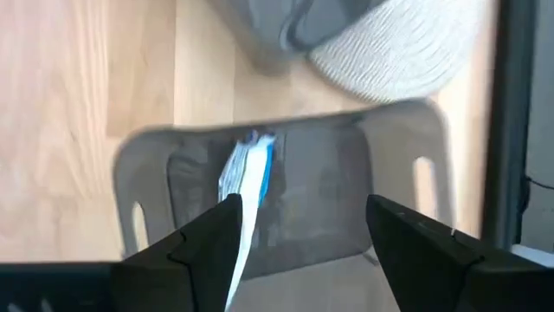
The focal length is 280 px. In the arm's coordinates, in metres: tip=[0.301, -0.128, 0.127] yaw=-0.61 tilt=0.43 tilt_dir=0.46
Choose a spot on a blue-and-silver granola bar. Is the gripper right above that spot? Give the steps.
Blue-and-silver granola bar: pixel (249, 173)
Where the gripper would land: (262, 184)
Offset right in the image ≈ -0.010 m
Offset up in the image ≈ 0.008 m
Image right, in the arm's axes = (cos(yaw), sin(yaw)) = (cos(-0.61), sin(-0.61)) = (0.820, -0.573)
Image up, in the arm's axes = (-sin(yaw), cos(yaw)) = (0.573, 0.820)
Move = offset right × image right + offset up × image up = -0.010 × (0.820, -0.573) + 0.008 × (0.573, 0.820) = (-0.004, 0.012) m
Goal = tip + move = (0.301, -0.128) + (-0.004, 0.012) = (0.297, -0.116) m
Distance to move = √((-0.004)² + 0.012²) = 0.013 m
Lined up (within 0.02 m)? 0.013 < 0.02, so yes
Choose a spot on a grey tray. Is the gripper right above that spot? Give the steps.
Grey tray: pixel (390, 165)
Where the gripper would land: (262, 184)
Offset right in the image ≈ 0.106 m
Offset up in the image ≈ 0.014 m
Image right, in the arm's axes = (cos(yaw), sin(yaw)) = (cos(-0.61), sin(-0.61)) = (0.820, -0.573)
Image up, in the arm's axes = (-sin(yaw), cos(yaw)) = (0.573, 0.820)
Move = offset right × image right + offset up × image up = 0.106 × (0.820, -0.573) + 0.014 × (0.573, 0.820) = (0.095, -0.049) m
Goal = tip + move = (0.301, -0.128) + (0.095, -0.049) = (0.396, -0.177) m
Distance to move = √(0.095² + (-0.049)²) = 0.107 m
Lined up (within 0.02 m)? 0.107 ≥ 0.02, so no
